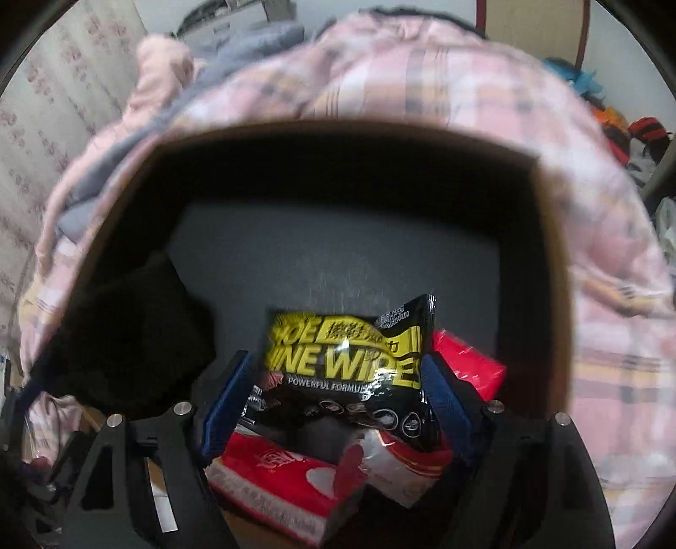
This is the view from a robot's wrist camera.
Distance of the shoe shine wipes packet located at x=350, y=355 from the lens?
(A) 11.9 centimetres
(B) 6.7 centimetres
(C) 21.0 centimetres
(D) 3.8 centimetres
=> A
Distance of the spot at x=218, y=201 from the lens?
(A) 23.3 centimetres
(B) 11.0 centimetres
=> A
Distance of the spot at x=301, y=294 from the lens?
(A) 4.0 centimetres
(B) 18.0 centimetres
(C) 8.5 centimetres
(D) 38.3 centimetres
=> B
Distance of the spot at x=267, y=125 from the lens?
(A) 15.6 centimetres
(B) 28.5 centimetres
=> A
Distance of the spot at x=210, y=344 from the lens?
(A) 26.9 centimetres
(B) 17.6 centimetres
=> B
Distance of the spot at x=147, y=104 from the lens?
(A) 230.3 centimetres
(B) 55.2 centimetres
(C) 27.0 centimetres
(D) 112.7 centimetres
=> C
